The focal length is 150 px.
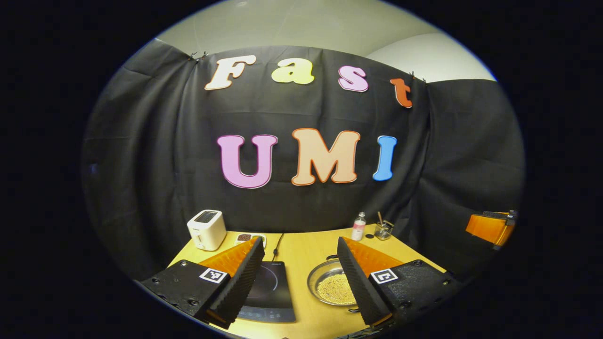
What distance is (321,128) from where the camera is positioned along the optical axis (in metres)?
0.705

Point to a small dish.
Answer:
[249,236]

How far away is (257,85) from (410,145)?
0.989 m

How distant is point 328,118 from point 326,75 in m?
0.321

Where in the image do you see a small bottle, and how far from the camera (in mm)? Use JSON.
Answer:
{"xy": [358, 225], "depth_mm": 663}

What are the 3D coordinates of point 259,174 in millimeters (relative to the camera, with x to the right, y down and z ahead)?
(-203, 9, 697)

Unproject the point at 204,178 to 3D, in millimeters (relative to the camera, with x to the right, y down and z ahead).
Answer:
(-500, 32, 657)

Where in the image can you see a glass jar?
(383, 230)

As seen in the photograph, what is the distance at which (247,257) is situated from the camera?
99 mm

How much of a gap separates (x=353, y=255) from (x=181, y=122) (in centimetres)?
96.5

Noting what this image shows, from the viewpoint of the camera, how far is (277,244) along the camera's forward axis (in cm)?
66.0

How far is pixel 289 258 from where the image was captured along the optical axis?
55.9 centimetres

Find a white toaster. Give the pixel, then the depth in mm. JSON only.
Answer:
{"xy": [206, 229], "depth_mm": 492}

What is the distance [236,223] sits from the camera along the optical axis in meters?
0.717

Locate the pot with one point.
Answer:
(325,282)

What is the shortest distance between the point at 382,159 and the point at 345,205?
0.368 m

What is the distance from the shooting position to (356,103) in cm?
71.7

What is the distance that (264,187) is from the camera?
71.5cm

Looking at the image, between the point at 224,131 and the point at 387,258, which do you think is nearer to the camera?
the point at 387,258

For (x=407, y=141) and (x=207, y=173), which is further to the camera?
(x=407, y=141)

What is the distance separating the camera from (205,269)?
0.207ft

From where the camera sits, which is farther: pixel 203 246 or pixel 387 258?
pixel 203 246

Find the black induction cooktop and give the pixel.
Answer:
(268, 292)
